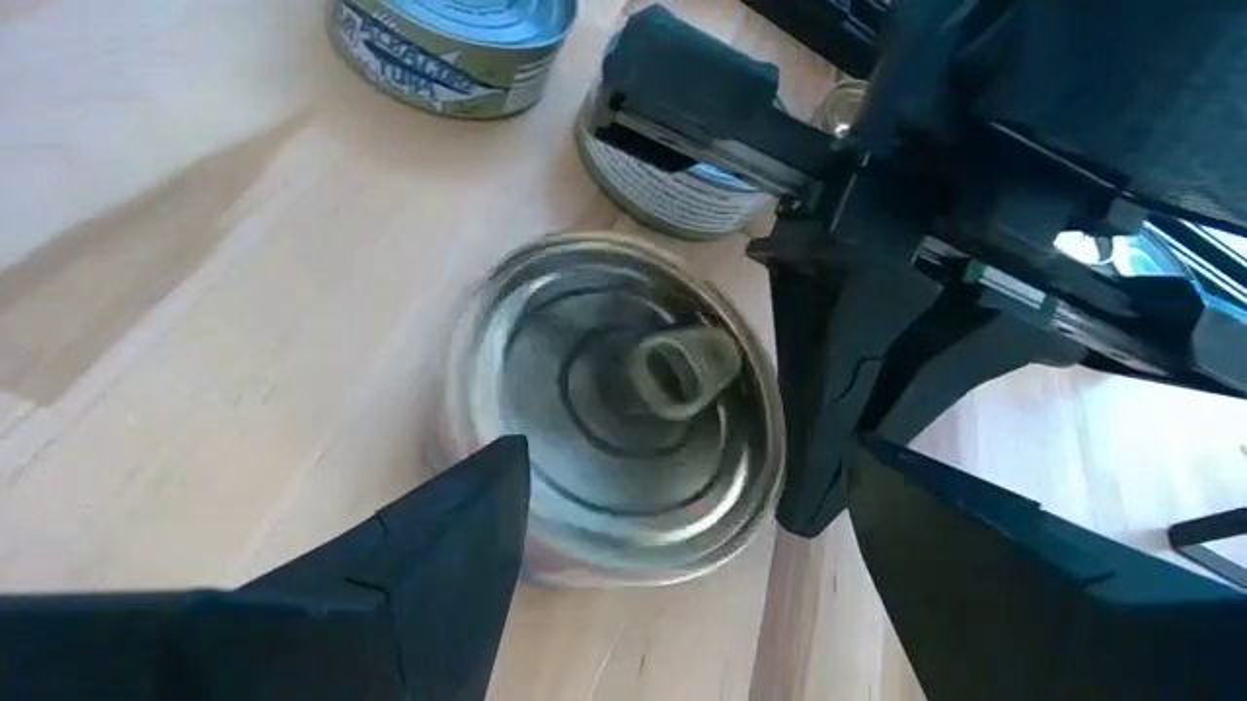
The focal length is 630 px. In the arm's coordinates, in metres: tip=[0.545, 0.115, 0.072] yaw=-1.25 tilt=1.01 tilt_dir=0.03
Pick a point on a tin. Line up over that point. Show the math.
Tin: pixel (624, 398)
Spot straight below the gripper: (608, 526)
Error right in the image: about 0.004 m
Error up in the image: about 0.034 m
Image right, in the arm's axes = (cos(yaw), sin(yaw)) = (cos(-1.25), sin(-1.25)) = (0.315, -0.949)
Image up, in the arm's axes = (-sin(yaw), cos(yaw)) = (0.949, 0.315)
Move = error right * image right + error up * image up = 0.004 * (0.315, -0.949) + 0.034 * (0.949, 0.315) = (0.034, 0.007) m
Target = tip + move = (0.545, 0.115) + (0.034, 0.007) = (0.579, 0.122) m
Length of the move = sqrt(0.034^2 + 0.007^2) = 0.035 m
Lined up already (within 0.02 m)? 0.035 >= 0.02, so no
